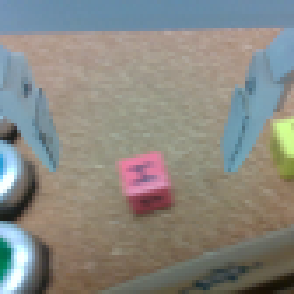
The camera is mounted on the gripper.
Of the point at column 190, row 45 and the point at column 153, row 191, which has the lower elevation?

Of the point at column 190, row 45 and the point at column 153, row 191, the point at column 190, row 45 is lower.

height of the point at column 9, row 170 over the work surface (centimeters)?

The point at column 9, row 170 is 3.9 cm above the work surface.

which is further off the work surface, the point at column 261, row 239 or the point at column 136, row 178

Of the point at column 261, row 239 and the point at column 136, row 178, the point at column 136, row 178 is higher.

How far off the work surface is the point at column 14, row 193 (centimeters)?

The point at column 14, row 193 is 2.8 cm above the work surface.

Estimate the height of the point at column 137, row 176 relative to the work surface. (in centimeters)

Measured up from the work surface, the point at column 137, row 176 is at 3.5 cm.

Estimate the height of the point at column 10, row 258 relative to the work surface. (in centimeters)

Relative to the work surface, the height of the point at column 10, row 258 is 3.6 cm.

